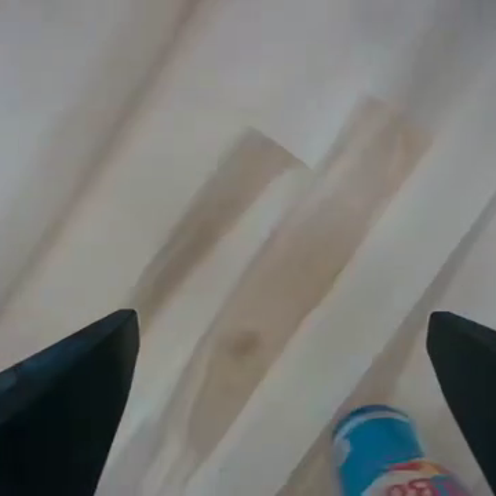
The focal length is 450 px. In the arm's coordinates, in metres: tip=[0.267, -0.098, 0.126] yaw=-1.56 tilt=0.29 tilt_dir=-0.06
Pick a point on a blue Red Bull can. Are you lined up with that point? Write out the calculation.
Blue Red Bull can: pixel (385, 467)
Going straight down, the gripper lands at: (257, 273)
Error right in the picture ~ 0.052 m
Error up in the picture ~ -0.078 m
Picture right, in the arm's axes = (cos(yaw), sin(yaw)) = (cos(-1.56), sin(-1.56)) = (0.011, -1.000)
Picture up, in the arm's axes = (-sin(yaw), cos(yaw)) = (1.000, 0.011)
Move = error right * picture right + error up * picture up = 0.052 * (0.011, -1.000) + (-0.078) * (1.000, 0.011) = (-0.077, -0.053) m
Goal = tip + move = (0.267, -0.098) + (-0.077, -0.053) = (0.190, -0.151) m
Distance to move = sqrt((-0.077)**2 + (-0.053)**2) = 0.093 m
Lined up (within 0.02 m)? 0.093 >= 0.02, so no
